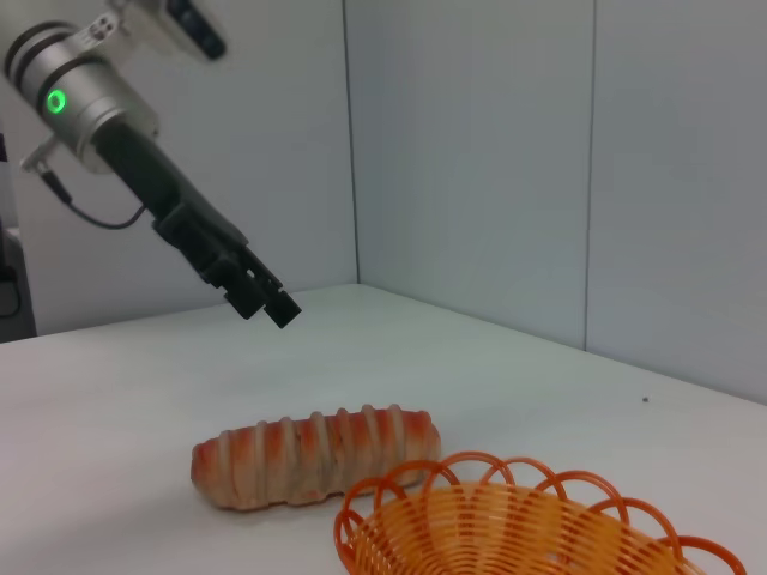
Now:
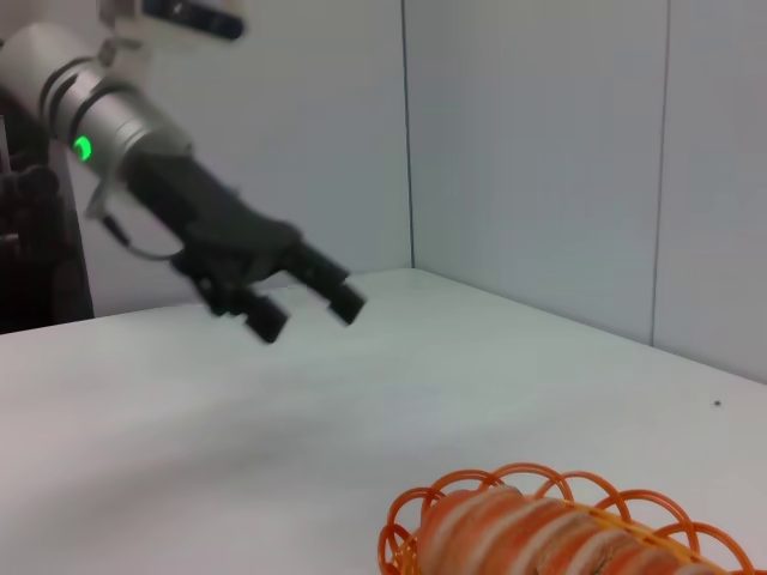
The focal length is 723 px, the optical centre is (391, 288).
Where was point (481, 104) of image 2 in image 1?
[421, 124]
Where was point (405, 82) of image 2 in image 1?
[348, 102]
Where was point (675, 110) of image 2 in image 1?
[601, 130]
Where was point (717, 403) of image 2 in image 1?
[645, 399]
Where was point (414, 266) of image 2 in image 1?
[359, 282]
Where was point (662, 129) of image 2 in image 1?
[589, 148]
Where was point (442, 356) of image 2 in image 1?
[389, 364]
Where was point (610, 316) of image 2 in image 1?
[546, 324]
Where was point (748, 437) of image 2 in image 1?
[672, 429]
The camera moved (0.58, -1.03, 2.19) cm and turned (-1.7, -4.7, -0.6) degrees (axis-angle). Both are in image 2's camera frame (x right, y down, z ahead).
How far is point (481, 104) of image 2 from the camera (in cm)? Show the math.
Match in image 1: (421, 124)
Lens distortion: small
Corrected for the turn = (421, 124) rotated by (1.7, 4.7, 0.6) degrees = (483, 101)
Disparity in y = 101 - 104 = -3 px, too small to triangulate
Depth by eye ≈ 79.7 cm
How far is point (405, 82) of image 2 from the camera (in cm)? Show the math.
Match in image 1: (348, 102)
Lens distortion: small
Corrected for the turn = (348, 102) rotated by (1.7, 4.7, 0.6) degrees = (409, 79)
Disparity in x = 409 - 405 = 4 px, too small to triangulate
Depth by eye ≈ 93.6 cm
